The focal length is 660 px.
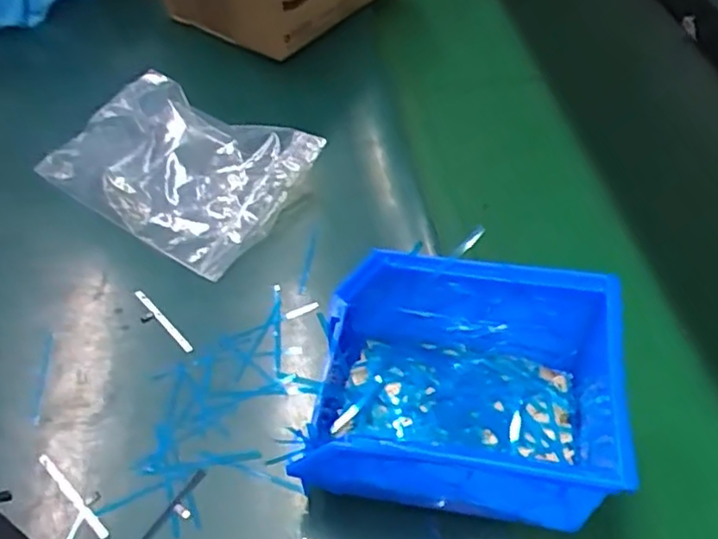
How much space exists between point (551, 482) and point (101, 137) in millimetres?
410

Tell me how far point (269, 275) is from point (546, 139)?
323 mm

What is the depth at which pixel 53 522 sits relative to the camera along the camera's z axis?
0.321 m

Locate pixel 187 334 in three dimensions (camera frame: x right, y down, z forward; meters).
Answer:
(-0.101, 0.038, 0.389)

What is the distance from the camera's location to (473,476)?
0.895 ft

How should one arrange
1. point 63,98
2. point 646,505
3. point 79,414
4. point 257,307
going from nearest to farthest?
point 646,505 → point 79,414 → point 257,307 → point 63,98

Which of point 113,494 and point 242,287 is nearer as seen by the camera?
point 113,494

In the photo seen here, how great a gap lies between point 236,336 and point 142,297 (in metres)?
0.071

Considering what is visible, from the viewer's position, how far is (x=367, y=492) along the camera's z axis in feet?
1.026

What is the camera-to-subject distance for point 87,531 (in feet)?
1.037

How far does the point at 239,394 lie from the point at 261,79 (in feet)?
1.285

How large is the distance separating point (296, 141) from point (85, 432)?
234 mm

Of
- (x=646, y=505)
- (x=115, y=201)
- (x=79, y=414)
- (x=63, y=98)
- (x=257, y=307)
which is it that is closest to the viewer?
(x=646, y=505)

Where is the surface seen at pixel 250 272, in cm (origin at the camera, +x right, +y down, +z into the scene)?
(-6.9, 0.2, 41.8)

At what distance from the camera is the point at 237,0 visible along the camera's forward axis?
0.601 m

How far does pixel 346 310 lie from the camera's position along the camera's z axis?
1.164 ft

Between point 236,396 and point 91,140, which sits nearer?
point 236,396

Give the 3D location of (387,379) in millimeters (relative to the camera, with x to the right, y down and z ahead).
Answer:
(15, 57, 344)

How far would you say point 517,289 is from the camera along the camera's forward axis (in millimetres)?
325

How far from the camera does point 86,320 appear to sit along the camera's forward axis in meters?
0.405

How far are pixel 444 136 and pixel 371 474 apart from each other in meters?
0.351

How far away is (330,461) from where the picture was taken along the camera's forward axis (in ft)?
0.910

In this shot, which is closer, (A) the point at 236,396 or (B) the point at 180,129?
(A) the point at 236,396
